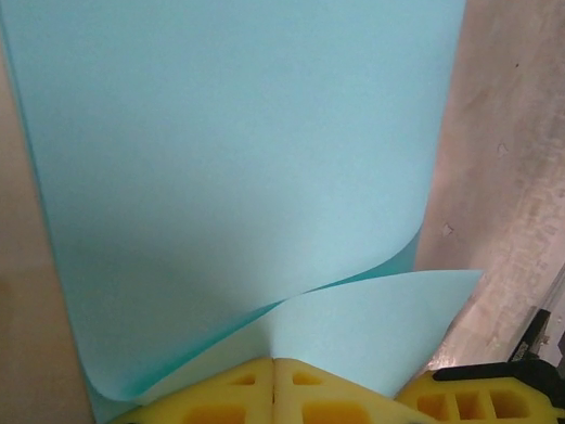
**Question:** the depth at the paper at column 245, row 155, in cm? Round it. Just the number.
**Answer:** 7

**Question:** Say which is more distant from the camera: pixel column 385, row 31 or pixel column 101, row 97.
**Answer:** pixel column 385, row 31

**Question:** depth of pixel column 306, row 121
Measure in cm. Round it. Just the number.
**Answer:** 8

**Question:** Need the closer of pixel column 513, row 265 and pixel column 162, row 312 to the camera.
**Answer:** pixel column 162, row 312

**Question:** What is the true 3D distance from pixel column 113, row 342 to pixel column 101, row 97, in cm? Round it. Just the number.
**Answer:** 3

**Question:** In the actual world, pixel column 162, row 312 is how far from the paper at column 245, row 155, in cm? Round it. Just the number.
**Answer:** 3

**Question:** I need to know: is pixel column 241, row 223 over 10 cm from the camera? Yes or no?
**Answer:** No.

